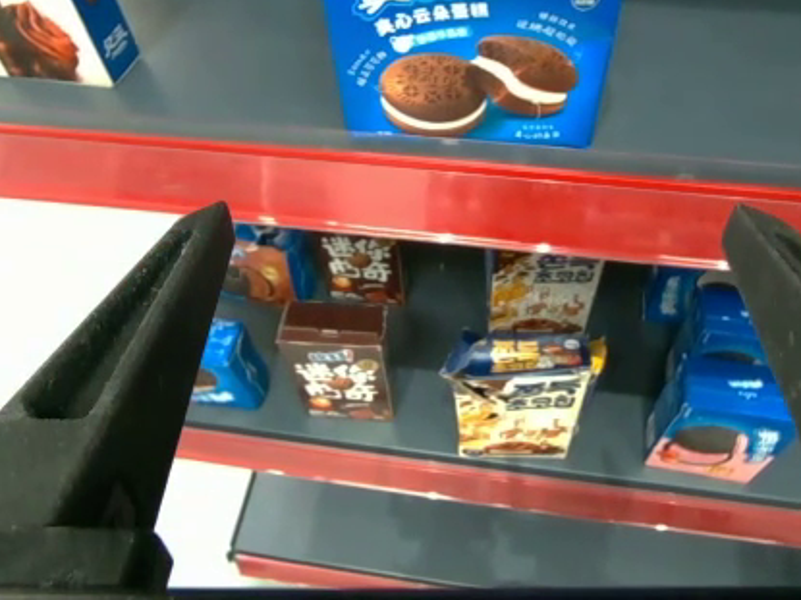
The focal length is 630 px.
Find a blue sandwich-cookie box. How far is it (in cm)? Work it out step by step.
Location: (471, 22)
Opposite edges: (327, 27), (618, 27)
Size in the image = 618 - 327 = 291 px
Physical size ≈ 10.5 cm
Distance = focal length × physical size / size in the image = 630 × 10.5 / 291 = 22.7 cm
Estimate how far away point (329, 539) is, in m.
0.868
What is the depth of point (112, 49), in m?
0.315
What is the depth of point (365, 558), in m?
0.830
